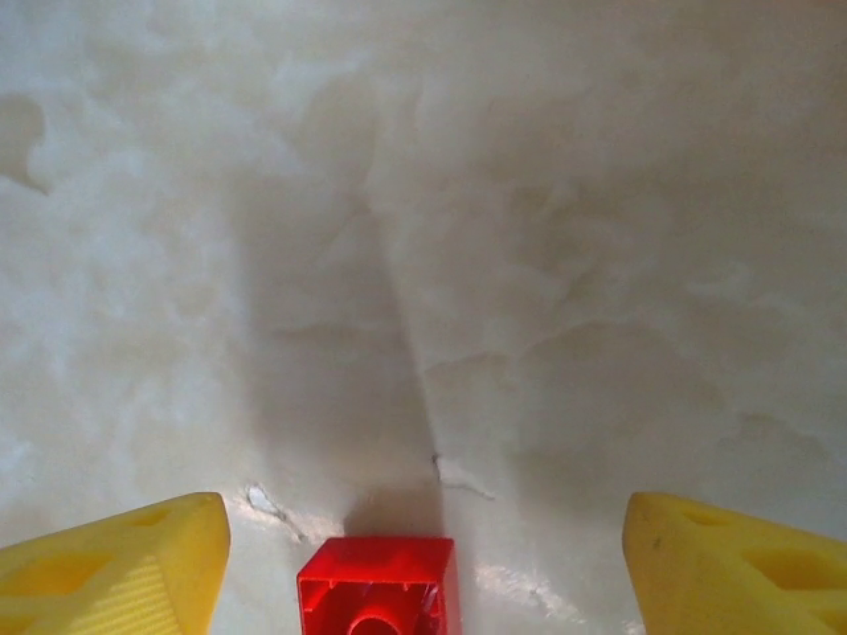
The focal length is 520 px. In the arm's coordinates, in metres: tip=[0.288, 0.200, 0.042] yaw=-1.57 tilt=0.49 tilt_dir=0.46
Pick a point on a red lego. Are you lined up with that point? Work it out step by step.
Red lego: at (377, 588)
Going straight down, the gripper lands at: (457, 467)
Gap right in the picture: about -0.016 m
Gap up in the picture: about -0.023 m
Picture right, in the arm's axes = (cos(yaw), sin(yaw)) = (cos(-1.57), sin(-1.57)) = (0.001, -1.000)
Picture up, in the arm's axes = (-sin(yaw), cos(yaw)) = (1.000, 0.001)
Move = gap right * picture right + gap up * picture up = -0.016 * (0.001, -1.000) + (-0.023) * (1.000, 0.001) = (-0.023, 0.016) m
Goal = tip + move = (0.288, 0.200) + (-0.023, 0.016) = (0.265, 0.216) m
Distance to move = sqrt((-0.023)^2 + 0.016^2) = 0.028 m
Lined up (within 0.02 m)? 0.028 >= 0.02, so no
